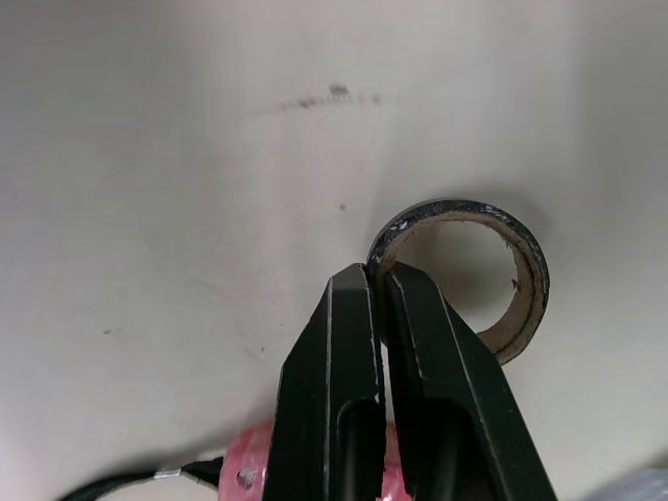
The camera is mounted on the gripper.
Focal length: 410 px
Question: Which is at a greater distance from the camera, the surface at <480, 29> or the surface at <175, 466>?
Answer: In this photo, of the surface at <480, 29> and the surface at <175, 466>, the more distant one is the surface at <175, 466>.

Question: What's the depth of the tape roll at pixel <515, 305> in this frame?
Answer: The tape roll at pixel <515, 305> sits 10.2 cm from the camera.

Question: How much distance separates the camera from the surface at <528, 280>?
Answer: The estimated depth of the surface at <528, 280> from the camera is 9.8 cm.

Question: The surface at <184, 383> closer than 30 cm to the lens? Write 1 for yes and 0 for no.
Answer: 1

